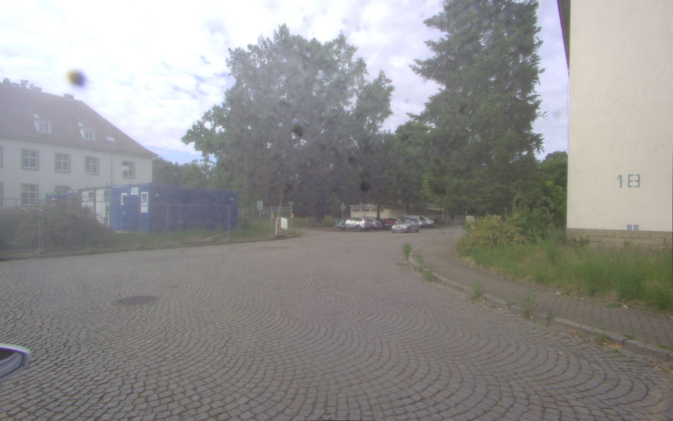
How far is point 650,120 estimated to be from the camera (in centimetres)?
1255

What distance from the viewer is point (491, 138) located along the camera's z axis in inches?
576

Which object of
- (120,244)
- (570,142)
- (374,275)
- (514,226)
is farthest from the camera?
(120,244)

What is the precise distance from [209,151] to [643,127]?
6316 cm

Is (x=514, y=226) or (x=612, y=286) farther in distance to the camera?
(x=514, y=226)

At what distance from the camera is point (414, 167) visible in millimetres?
59620

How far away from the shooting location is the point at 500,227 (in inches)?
492

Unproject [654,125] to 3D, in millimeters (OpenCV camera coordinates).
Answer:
(11536, -3174, 12494)

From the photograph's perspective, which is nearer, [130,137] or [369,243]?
[369,243]

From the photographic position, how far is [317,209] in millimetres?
46968

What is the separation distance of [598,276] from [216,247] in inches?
576

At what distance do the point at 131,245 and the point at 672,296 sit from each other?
60.4 ft

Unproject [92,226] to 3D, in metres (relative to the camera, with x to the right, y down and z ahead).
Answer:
(-10.66, 0.41, 15.03)

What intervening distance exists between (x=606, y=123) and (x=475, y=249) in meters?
8.07

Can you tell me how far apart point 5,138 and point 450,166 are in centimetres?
4633

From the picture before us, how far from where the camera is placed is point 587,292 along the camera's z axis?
6.57 meters

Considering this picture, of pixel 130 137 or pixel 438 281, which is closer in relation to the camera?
pixel 438 281

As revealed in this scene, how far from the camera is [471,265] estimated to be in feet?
36.9

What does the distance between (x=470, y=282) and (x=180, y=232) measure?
53.7 ft

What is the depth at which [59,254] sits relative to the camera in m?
13.1

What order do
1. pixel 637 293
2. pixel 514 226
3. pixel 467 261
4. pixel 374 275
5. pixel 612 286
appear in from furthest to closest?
pixel 514 226 > pixel 467 261 > pixel 374 275 > pixel 612 286 > pixel 637 293

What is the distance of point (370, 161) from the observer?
54.9 m

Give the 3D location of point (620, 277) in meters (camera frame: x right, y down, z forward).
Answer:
(5.90, 1.21, 7.15)
